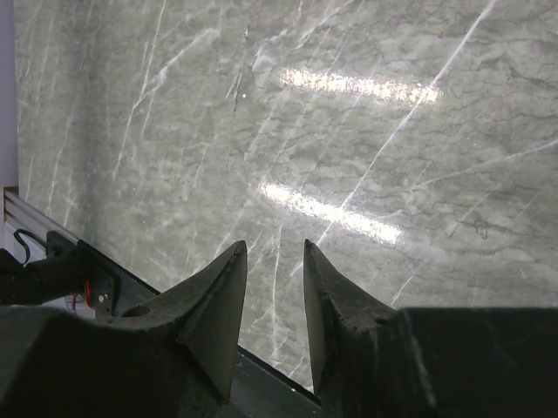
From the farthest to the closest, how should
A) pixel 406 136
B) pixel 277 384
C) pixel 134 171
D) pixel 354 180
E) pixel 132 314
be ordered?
1. pixel 134 171
2. pixel 277 384
3. pixel 354 180
4. pixel 406 136
5. pixel 132 314

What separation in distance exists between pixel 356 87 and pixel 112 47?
13.08 inches

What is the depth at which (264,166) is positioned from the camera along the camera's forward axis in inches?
12.58

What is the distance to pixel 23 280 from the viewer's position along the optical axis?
0.439m

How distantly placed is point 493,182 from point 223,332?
0.202m

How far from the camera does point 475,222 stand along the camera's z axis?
0.754 ft

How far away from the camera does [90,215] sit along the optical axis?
505 millimetres

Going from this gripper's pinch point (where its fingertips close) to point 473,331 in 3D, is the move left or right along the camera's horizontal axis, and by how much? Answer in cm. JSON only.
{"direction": "right", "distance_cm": 2.3}

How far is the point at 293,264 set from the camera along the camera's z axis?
31.6cm

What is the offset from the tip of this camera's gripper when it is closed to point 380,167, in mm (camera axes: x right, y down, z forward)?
(77, -49, 112)

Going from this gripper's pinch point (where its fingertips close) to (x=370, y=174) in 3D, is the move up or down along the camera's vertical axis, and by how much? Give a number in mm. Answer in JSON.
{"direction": "up", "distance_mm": 44}

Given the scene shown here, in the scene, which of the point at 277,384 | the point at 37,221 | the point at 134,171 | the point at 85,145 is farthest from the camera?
the point at 37,221

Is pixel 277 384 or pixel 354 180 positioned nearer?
pixel 354 180

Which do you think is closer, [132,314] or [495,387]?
[495,387]

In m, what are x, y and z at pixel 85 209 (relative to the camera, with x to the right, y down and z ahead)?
(-0.302, 0.003, 0.512)

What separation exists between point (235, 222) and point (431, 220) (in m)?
0.186

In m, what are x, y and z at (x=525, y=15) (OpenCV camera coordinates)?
(0.143, -0.115, 0.202)

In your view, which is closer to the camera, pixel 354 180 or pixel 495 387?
pixel 495 387

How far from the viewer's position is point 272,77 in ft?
0.992

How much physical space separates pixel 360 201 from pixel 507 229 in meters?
0.101

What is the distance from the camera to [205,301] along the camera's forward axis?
84 millimetres

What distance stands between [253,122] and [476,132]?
7.32 inches

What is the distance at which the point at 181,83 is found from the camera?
365 millimetres

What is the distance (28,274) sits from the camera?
0.447 m

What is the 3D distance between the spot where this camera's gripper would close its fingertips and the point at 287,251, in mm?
170

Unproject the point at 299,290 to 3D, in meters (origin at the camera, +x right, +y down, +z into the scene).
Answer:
(0.013, 0.077, 0.316)

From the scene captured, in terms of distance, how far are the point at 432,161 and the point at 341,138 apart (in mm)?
72
